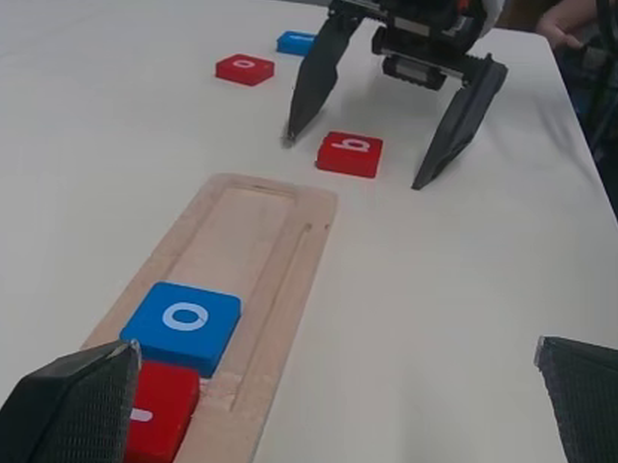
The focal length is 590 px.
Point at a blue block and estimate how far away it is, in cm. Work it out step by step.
Position in the image: (182, 325)
Edge pixels: (137, 311), (228, 339)
Apparent size = √((228 − 137)² + (339 − 311)²) = 95 px
Physical size ≈ 3.1 cm
Distance = focal length × physical size ÷ apparent size = 590 × 3.1 ÷ 95 = 19.3 cm
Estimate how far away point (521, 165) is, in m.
0.327
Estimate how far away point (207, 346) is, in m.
0.177
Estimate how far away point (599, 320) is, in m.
0.226
